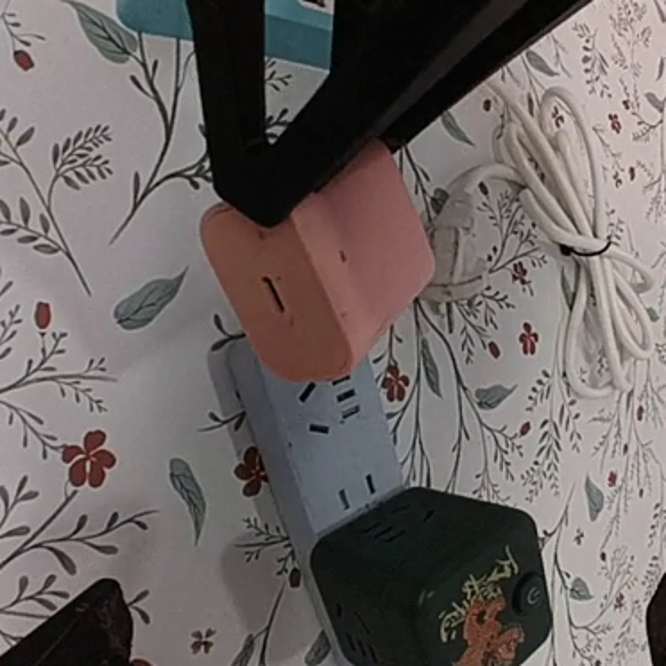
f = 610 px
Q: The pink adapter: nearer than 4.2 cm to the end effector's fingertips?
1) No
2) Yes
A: 1
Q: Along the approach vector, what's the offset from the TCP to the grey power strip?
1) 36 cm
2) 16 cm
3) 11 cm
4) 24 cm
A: 3
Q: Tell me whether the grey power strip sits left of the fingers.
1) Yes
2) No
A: 1
